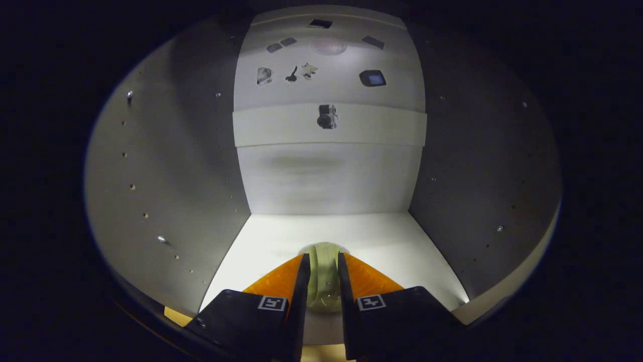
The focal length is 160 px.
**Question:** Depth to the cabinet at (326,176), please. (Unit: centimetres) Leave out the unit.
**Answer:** 29.6

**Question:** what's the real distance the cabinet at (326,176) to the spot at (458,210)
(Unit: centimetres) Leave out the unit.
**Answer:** 23.1

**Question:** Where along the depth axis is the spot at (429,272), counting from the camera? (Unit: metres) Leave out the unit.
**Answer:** 0.170

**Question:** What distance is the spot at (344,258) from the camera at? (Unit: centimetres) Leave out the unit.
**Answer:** 13.7

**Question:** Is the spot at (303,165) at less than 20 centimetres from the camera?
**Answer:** Nope

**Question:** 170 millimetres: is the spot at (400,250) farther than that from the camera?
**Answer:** Yep

